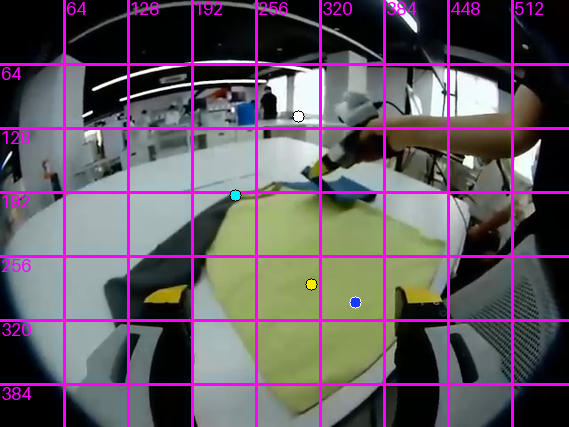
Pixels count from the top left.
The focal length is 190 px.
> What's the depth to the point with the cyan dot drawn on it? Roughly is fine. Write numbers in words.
forty-four centimetres
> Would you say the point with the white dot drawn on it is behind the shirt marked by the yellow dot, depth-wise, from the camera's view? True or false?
true
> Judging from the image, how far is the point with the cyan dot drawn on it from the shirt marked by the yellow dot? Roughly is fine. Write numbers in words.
twenty-nine centimetres
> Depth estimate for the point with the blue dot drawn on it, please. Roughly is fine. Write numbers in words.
twenty-one centimetres
